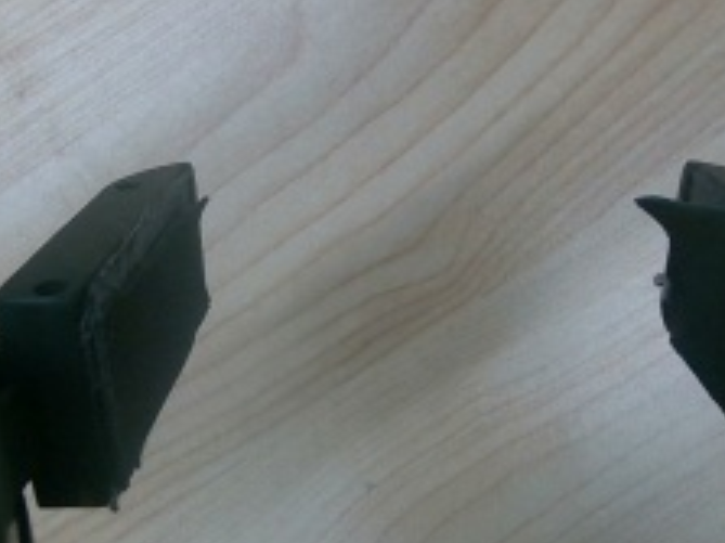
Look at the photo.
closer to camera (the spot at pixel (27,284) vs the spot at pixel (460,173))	spot at pixel (27,284)
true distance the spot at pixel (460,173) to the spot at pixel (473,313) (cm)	3.3
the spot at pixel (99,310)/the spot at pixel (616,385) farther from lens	spot at pixel (616,385)
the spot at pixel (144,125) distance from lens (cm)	17.2
